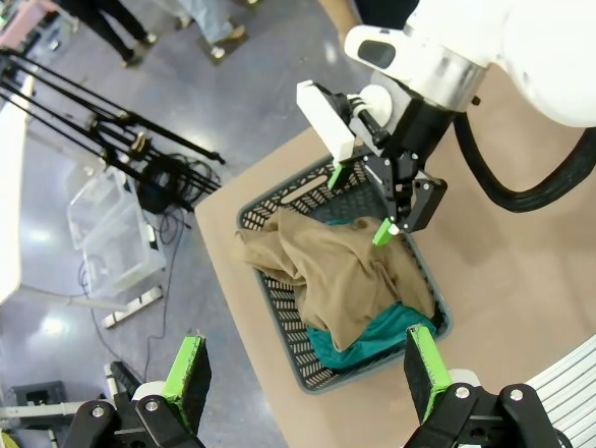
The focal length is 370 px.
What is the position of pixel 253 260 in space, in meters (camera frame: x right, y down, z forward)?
(-0.064, 0.053, 0.538)

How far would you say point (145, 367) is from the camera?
1.733m

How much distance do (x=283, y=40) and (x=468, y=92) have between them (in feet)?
6.168

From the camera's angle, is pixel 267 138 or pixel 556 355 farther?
pixel 267 138

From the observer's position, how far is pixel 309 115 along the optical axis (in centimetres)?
31.1

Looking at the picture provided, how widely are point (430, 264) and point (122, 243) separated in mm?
1872

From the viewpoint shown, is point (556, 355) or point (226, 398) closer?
point (556, 355)

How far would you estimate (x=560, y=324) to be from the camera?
1.510 ft

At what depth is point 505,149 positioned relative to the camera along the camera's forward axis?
553 mm

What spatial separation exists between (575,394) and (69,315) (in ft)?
8.506

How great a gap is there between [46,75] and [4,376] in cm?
312.4

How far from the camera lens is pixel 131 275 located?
5.893 ft

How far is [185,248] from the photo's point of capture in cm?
181.6

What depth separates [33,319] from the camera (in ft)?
7.522

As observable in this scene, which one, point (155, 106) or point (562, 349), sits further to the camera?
point (155, 106)

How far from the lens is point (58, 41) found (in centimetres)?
320.3

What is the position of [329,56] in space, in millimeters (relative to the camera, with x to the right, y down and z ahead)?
(162, -853, 1763)

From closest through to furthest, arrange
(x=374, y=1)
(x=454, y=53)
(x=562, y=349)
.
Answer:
(x=454, y=53), (x=562, y=349), (x=374, y=1)

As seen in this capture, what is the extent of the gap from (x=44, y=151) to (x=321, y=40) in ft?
8.678

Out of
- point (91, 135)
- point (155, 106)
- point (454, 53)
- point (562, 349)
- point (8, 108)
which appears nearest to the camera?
point (454, 53)

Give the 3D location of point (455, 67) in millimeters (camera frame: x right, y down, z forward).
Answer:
(130, -128, 268)

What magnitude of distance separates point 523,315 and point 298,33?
6.145ft

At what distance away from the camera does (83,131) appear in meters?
1.127
